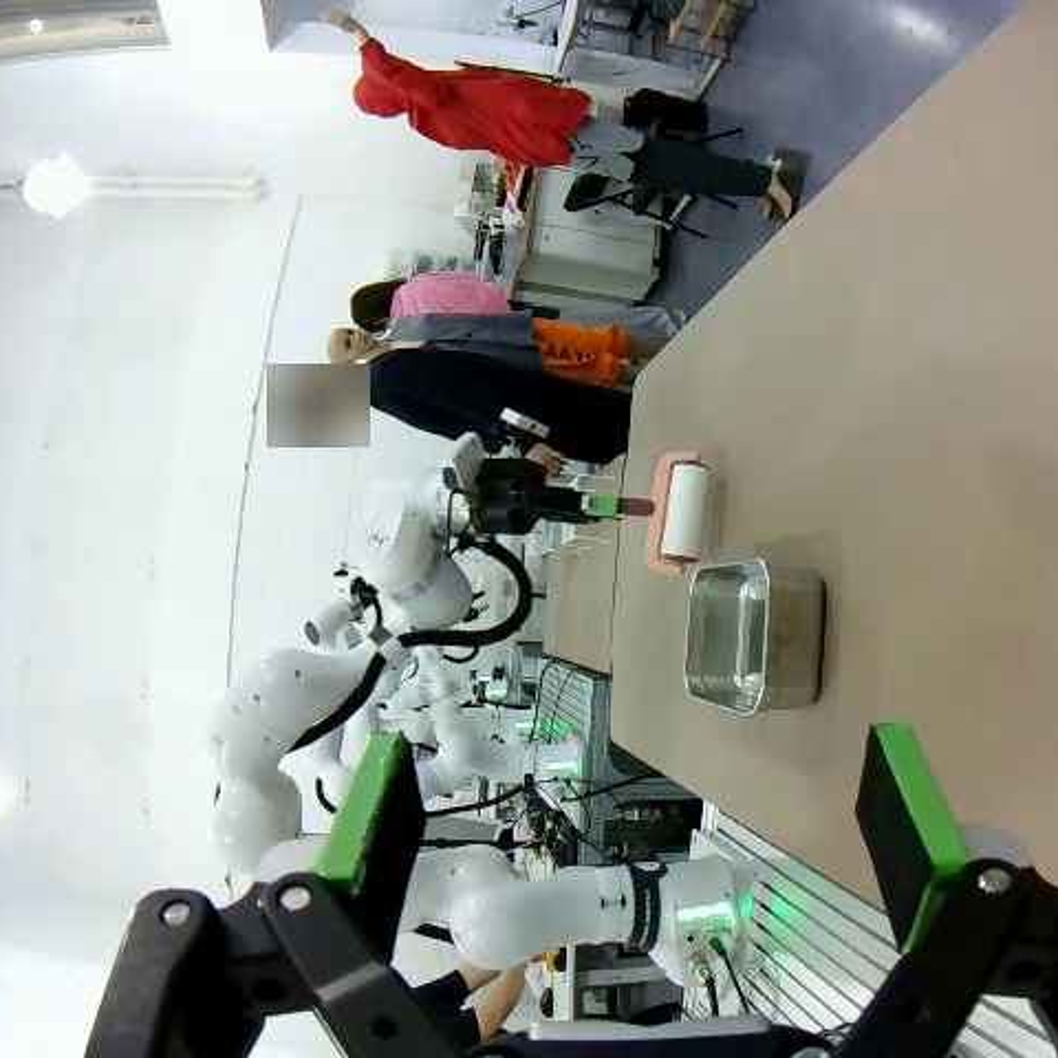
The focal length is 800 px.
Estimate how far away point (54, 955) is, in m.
3.770
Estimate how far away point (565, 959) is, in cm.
200.1
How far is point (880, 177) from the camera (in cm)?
59.3
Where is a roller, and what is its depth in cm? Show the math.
Pixel: (675, 545)
Endpoints: (671, 574), (688, 451)
Size in the image = √((688 - 671)² + (574 - 451)²) = 124 px
Actual size ≈ 14.1 cm
Distance from the camera = focal length × actual size / size in the image = 800 × 14.1 / 124 = 91.0 cm
